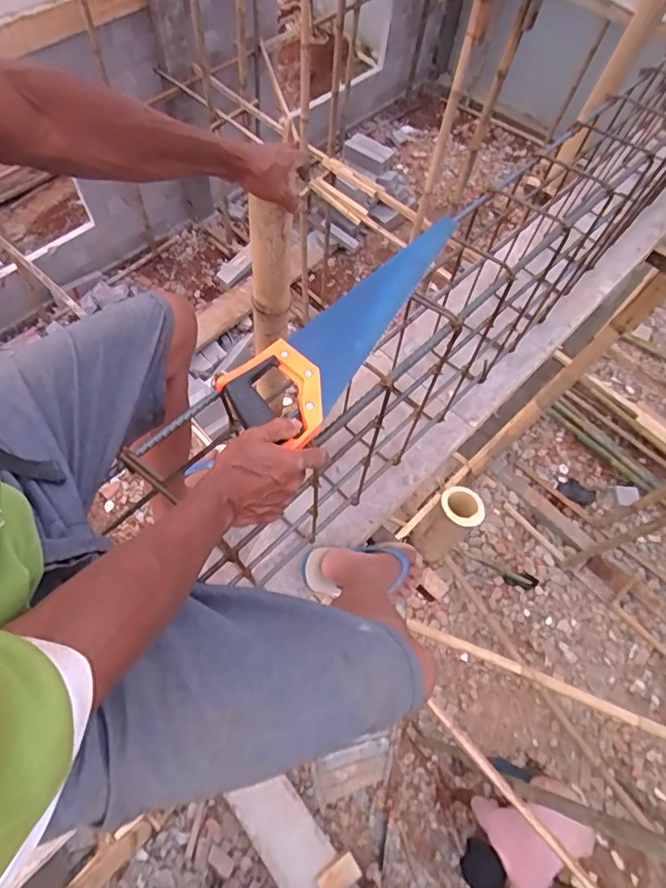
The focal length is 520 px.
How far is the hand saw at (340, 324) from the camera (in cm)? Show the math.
Opposite edges: (217, 391), (457, 220)
Real size: about 36.5 cm
Apparent size = sqrt((457 - 217)^2 + (391 - 220)^2) = 295 px
Distance from the camera = focal length * real size / apparent size = 520 * 36.5 / 295 = 64.3 cm
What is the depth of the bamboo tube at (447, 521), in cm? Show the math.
Opposite edges: (416, 549), (477, 494)
Real size: about 15.7 cm
Apparent size = sqrt((477 - 416)^2 + (549 - 494)^2) = 82 px
Distance from the camera = focal length * real size / apparent size = 520 * 15.7 / 82 = 99.6 cm
